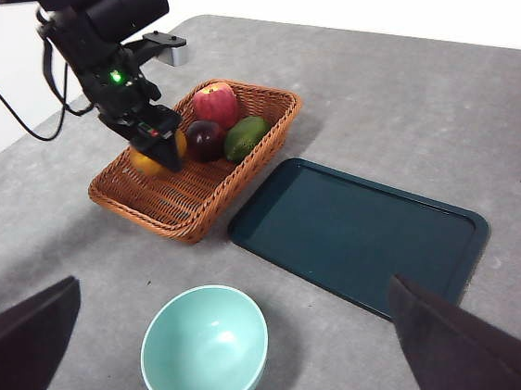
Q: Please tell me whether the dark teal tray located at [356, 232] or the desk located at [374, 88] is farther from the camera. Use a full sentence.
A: From the camera's viewpoint, the farther of the dark teal tray located at [356, 232] and the desk located at [374, 88] is the desk.
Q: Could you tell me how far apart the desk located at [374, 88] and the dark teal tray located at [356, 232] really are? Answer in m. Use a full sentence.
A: From the desk located at [374, 88] to the dark teal tray located at [356, 232] it is 0.297 metres.
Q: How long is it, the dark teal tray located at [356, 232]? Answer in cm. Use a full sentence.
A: The longest visible dimension of the dark teal tray located at [356, 232] is 27.2 centimetres.
